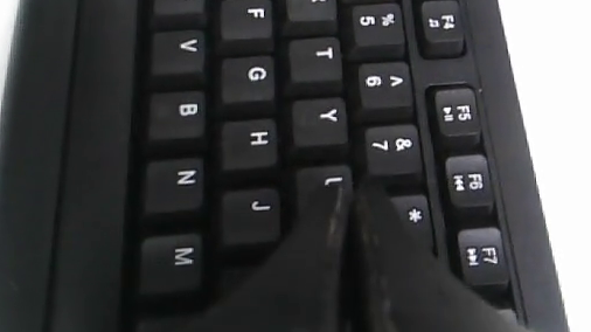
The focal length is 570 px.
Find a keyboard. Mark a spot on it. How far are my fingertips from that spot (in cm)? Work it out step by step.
Where the fingertips would meet: at (350, 257), depth ~ 12.0 cm
Keyboard: at (258, 25), depth ~ 16.5 cm
Forward = object depth - fingertip depth = 16.5 - 12.0 = 4.5 cm
Right of the fingertips ~ -2.6 cm
Down from the fingertips ~ -5.4 cm
Total distance = sqrt(forward**2 + right**2 + down**2) = sqrt(4.5**2 + (-2.6)**2 + (-5.4)**2) = 7.5 cm
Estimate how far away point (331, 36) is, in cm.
16.7
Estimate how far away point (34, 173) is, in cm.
15.0
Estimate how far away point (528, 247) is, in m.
0.146
